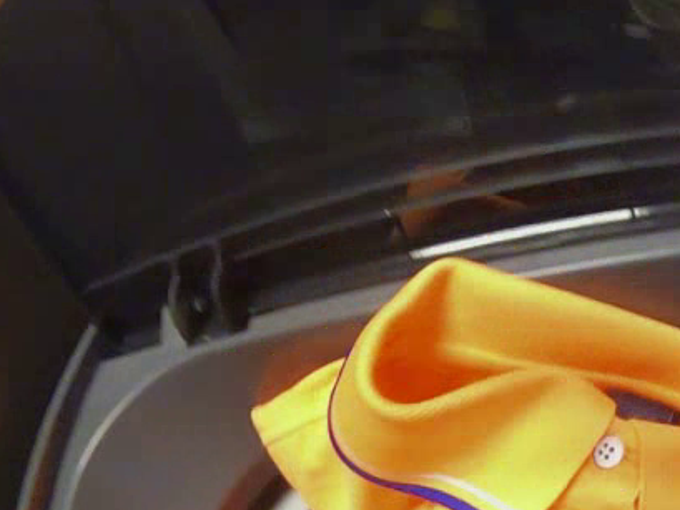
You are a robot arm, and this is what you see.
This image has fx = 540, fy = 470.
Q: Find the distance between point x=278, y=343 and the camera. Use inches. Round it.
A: The depth is 8 in.
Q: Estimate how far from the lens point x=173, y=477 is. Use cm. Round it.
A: Maybe 21 cm.
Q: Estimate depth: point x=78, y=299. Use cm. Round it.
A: I'd say 27 cm.
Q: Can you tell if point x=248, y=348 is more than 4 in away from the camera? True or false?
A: True.
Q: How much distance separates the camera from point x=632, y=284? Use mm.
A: 162 mm or so.
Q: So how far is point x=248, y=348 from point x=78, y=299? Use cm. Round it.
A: Best guess: 12 cm.
